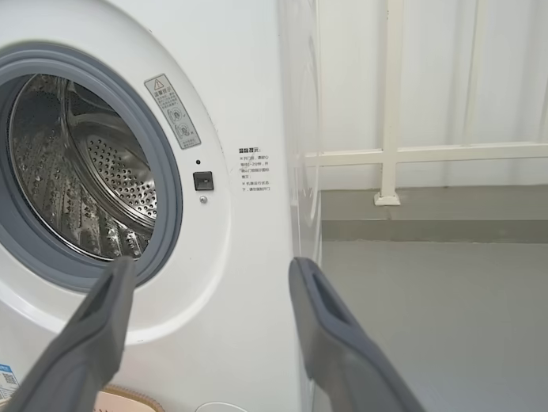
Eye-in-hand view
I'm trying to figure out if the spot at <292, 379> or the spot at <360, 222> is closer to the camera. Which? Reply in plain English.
Measured from the camera, the closer of the spot at <292, 379> and the spot at <360, 222> is the spot at <292, 379>.
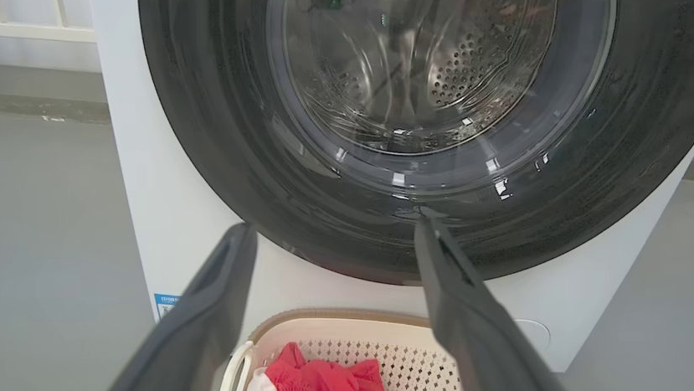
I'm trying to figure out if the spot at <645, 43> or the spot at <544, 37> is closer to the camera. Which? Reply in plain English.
Measured from the camera, the closer of the spot at <645, 43> and the spot at <544, 37> is the spot at <645, 43>.
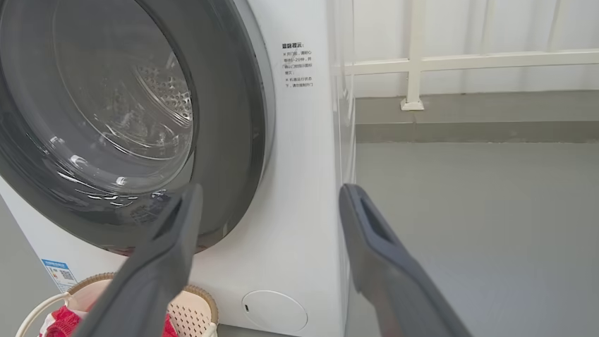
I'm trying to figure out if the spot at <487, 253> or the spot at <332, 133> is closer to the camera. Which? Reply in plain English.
Measured from the camera, the closer of the spot at <487, 253> and the spot at <332, 133> is the spot at <332, 133>.
